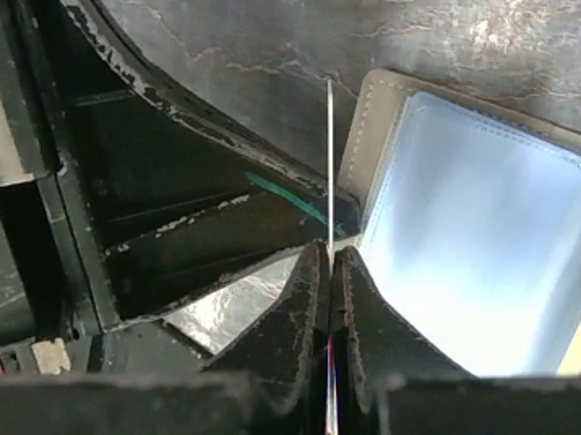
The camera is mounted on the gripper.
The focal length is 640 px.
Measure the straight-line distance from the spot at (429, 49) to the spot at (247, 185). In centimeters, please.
6.8 centimeters
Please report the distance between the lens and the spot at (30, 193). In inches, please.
6.0 inches
